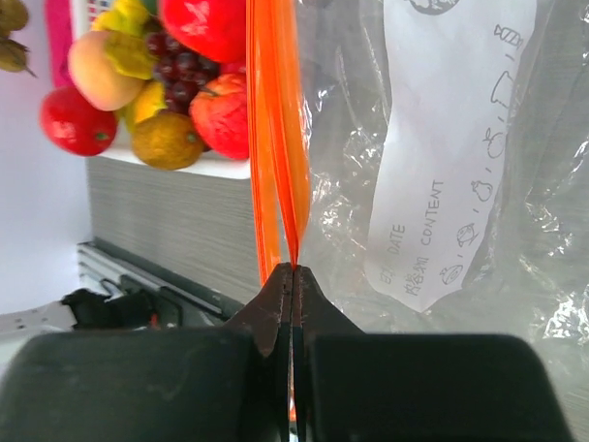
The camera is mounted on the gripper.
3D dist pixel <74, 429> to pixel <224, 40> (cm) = 29.2
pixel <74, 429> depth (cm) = 3.0
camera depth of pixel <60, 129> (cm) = 42.3
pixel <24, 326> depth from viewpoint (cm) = 50.3
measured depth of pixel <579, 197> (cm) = 25.6
